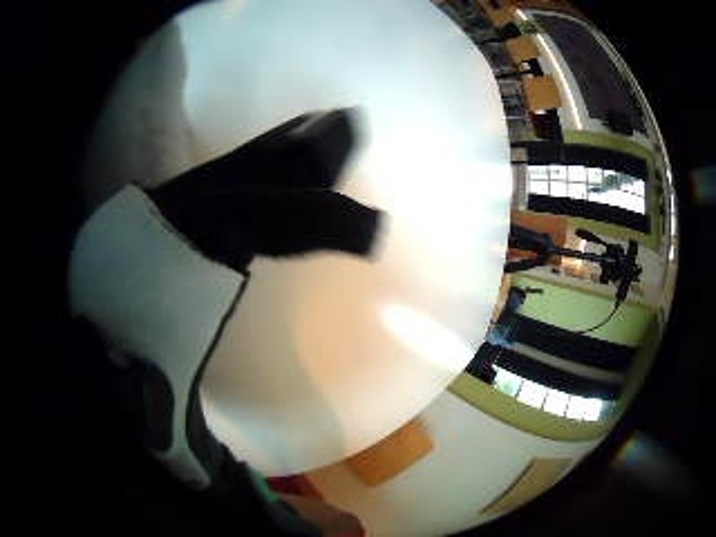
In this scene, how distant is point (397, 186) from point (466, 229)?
8.9 cm

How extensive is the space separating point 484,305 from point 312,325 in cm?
25.9

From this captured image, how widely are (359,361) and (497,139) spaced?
0.959ft

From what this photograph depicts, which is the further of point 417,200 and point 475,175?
point 475,175

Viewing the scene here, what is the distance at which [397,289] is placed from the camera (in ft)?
0.315

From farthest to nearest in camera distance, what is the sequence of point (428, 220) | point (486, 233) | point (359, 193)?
point (486, 233), point (428, 220), point (359, 193)

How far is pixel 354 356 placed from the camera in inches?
3.56

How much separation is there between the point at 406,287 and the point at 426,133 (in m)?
0.093

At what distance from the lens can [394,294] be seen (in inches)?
3.77

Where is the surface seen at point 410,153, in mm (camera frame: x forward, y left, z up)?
(77, -24, 54)

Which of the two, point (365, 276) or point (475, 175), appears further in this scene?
point (475, 175)

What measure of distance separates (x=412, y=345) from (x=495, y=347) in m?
1.827

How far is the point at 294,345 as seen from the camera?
0.067 meters

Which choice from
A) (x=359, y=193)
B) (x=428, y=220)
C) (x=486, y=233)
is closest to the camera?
(x=359, y=193)

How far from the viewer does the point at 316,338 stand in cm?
7.3

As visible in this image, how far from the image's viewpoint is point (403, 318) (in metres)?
0.108

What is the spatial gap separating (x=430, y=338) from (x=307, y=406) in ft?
0.381

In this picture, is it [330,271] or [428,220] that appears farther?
[428,220]

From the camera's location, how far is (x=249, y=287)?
0.051m

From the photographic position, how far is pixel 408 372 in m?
0.136

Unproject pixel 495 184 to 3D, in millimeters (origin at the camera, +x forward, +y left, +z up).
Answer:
(156, -156, 88)

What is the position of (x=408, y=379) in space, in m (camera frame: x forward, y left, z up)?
(0.141, -0.044, -0.119)

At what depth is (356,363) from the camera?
0.306 feet
